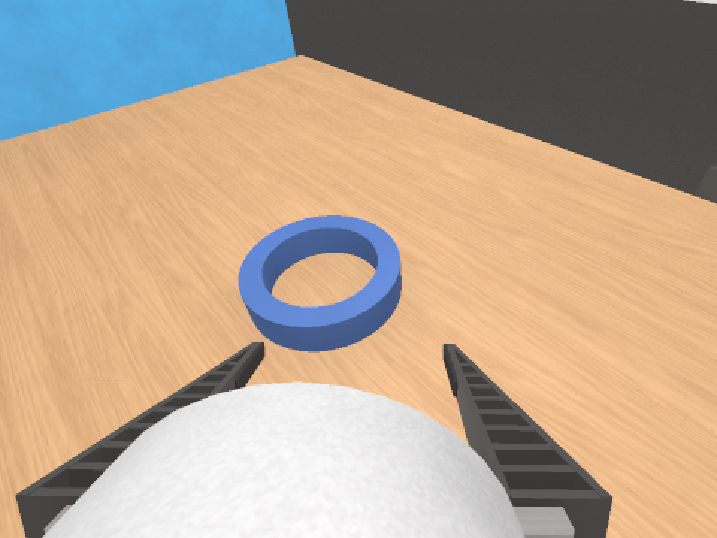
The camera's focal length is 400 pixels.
Let me know the depth of the point at (538, 266). Use meters. Just the number.
Answer:
0.28
Estimate how far from the lens the point at (399, 59) is. Use meters. Just the number.
Answer:
2.61
How much distance separates the camera from the point at (493, 115), in meters? Just the number.
Answer:
1.89
How far is the point at (610, 70) from me, looking through this camera, in meters? Just the number.
Answer:
2.19
Tell me the distance between the camera and the point at (478, 56). Use meters. Just the number.
Answer:
2.54
